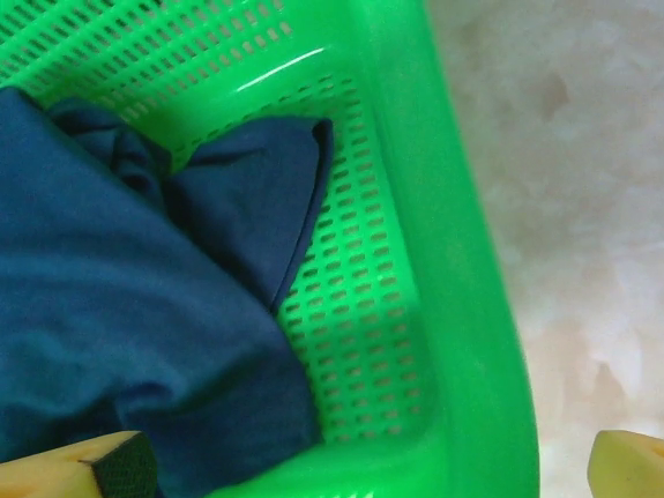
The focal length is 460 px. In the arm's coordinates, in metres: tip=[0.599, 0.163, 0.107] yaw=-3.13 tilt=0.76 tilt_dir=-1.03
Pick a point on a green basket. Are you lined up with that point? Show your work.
Green basket: at (463, 289)
Spot straight below the gripper: (472, 413)
Error right in the image ~ 0.021 m
Error up in the image ~ 0.031 m
Image right, in the arm's axes = (cos(yaw), sin(yaw)) = (cos(-3.13), sin(-3.13)) = (-1.000, -0.012)
Image up, in the arm's axes = (-sin(yaw), cos(yaw)) = (0.012, -1.000)
Move = error right * image right + error up * image up = 0.021 * (-1.000, -0.012) + 0.031 * (0.012, -1.000) = (-0.021, -0.031) m
Target = tip + move = (0.599, 0.163) + (-0.021, -0.031) = (0.578, 0.132) m
Length of the move = sqrt((-0.021)**2 + (-0.031)**2) = 0.037 m
Lined up (within 0.02 m)? 0.037 >= 0.02, so no
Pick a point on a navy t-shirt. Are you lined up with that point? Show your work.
Navy t-shirt: at (116, 312)
Spot straight below the gripper: (472, 413)
Error right in the image ~ -0.137 m
Error up in the image ~ 0.040 m
Image right, in the arm's axes = (cos(yaw), sin(yaw)) = (cos(-3.13), sin(-3.13)) = (-1.000, -0.012)
Image up, in the arm's axes = (-sin(yaw), cos(yaw)) = (0.012, -1.000)
Move = error right * image right + error up * image up = -0.137 * (-1.000, -0.012) + 0.040 * (0.012, -1.000) = (0.137, -0.038) m
Target = tip + move = (0.599, 0.163) + (0.137, -0.038) = (0.736, 0.125) m
Length of the move = sqrt(0.137**2 + (-0.038)**2) = 0.142 m
Lined up (within 0.02 m)? 0.142 >= 0.02, so no
